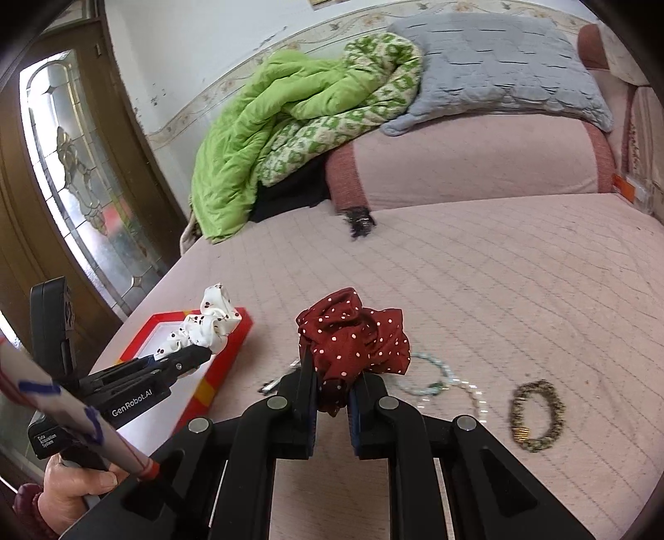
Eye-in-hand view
Input: Compare pixel x=420, y=330 with pixel x=295, y=200: which one is closer to the camera?
[1] pixel x=295, y=200 [2] pixel x=420, y=330
Output: [2] pixel x=420, y=330
Input: What's the range from the camera to pixel x=289, y=412?
[1] 3.9 centimeters [2] 7.3 centimeters [3] 13.5 centimeters
Output: [2] 7.3 centimeters
Input: Please estimate how far pixel x=131, y=162 lies from pixel x=425, y=136.
[1] 75.5 centimeters [2] 304.9 centimeters [3] 120.3 centimeters [4] 191.5 centimeters
Output: [3] 120.3 centimeters
Input: Does the camera see pixel x=131, y=162 from a shorter distance than pixel x=425, y=136?
[1] No [2] Yes
Output: [1] No
Input: Depth to pixel x=152, y=357, please.
[1] 18.2 centimeters [2] 28.3 centimeters
Output: [1] 18.2 centimeters
